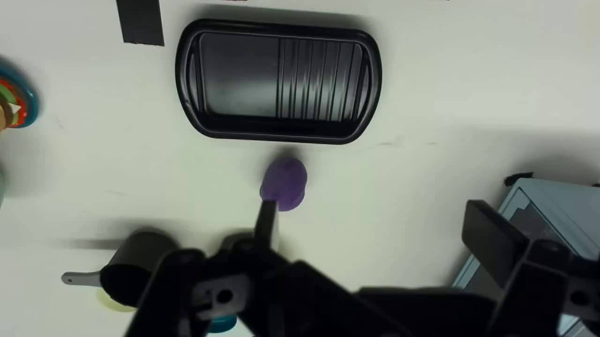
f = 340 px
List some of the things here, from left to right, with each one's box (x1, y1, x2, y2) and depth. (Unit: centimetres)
- blue bowl: [0, 64, 38, 128]; 45.2 cm
- black saucepan: [61, 231, 179, 307]; 60.0 cm
- yellow plate: [97, 288, 135, 312]; 65.0 cm
- black loaf pan: [175, 19, 382, 144]; 45.1 cm

